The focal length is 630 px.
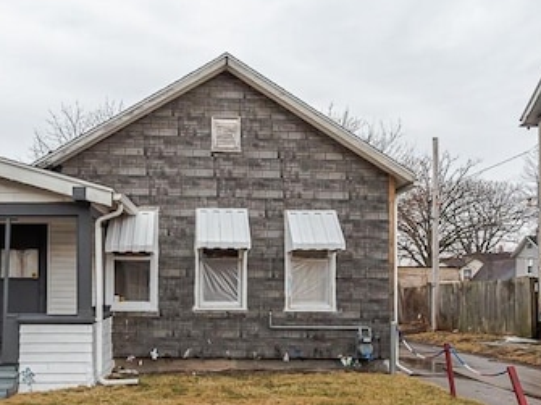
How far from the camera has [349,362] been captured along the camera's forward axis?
36.7ft

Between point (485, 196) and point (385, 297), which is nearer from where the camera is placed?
point (385, 297)

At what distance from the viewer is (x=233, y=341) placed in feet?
35.8

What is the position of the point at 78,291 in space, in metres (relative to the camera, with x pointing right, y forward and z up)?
(-2.80, 8.84, -1.29)

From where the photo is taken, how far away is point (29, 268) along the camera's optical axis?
10.7 metres

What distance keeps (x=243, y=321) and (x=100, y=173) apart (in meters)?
3.65

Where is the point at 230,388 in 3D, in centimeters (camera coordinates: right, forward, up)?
(-62, 926, -275)

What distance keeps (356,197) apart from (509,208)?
36372mm

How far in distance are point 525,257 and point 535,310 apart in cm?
2456

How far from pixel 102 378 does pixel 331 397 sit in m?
3.41

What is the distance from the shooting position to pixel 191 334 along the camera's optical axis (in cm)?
1084

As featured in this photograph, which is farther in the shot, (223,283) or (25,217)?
(223,283)

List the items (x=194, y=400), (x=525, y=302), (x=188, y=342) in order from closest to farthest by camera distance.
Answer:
(x=194, y=400), (x=188, y=342), (x=525, y=302)

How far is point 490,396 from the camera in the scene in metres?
10.3

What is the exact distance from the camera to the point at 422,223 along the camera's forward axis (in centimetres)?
3826

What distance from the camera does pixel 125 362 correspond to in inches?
422

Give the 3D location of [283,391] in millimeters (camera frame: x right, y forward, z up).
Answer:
(161, 9005, -2697)

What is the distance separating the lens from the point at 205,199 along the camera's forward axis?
11.2 meters

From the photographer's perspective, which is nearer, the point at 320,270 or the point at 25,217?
the point at 25,217

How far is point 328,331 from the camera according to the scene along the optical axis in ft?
36.8

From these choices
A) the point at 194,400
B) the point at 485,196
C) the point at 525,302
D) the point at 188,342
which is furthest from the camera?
the point at 485,196

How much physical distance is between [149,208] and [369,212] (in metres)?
3.95

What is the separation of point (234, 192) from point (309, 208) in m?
1.37
